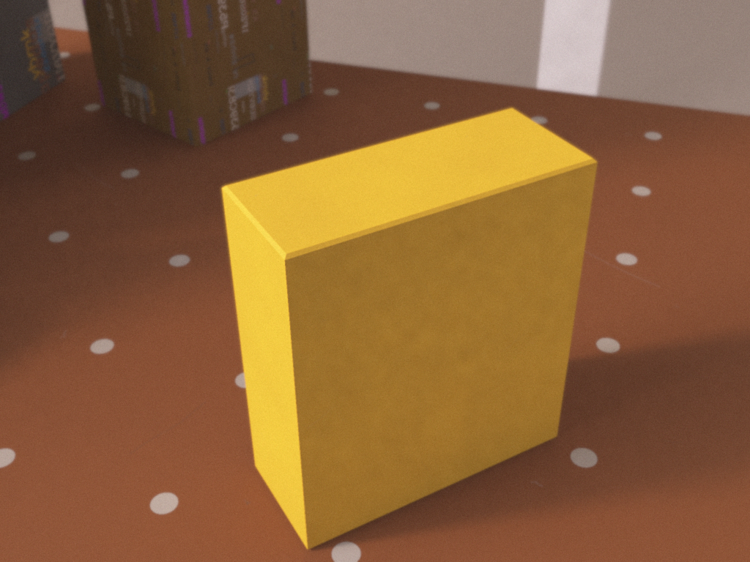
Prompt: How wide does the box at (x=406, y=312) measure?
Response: Around 9.0 cm, I'd say.

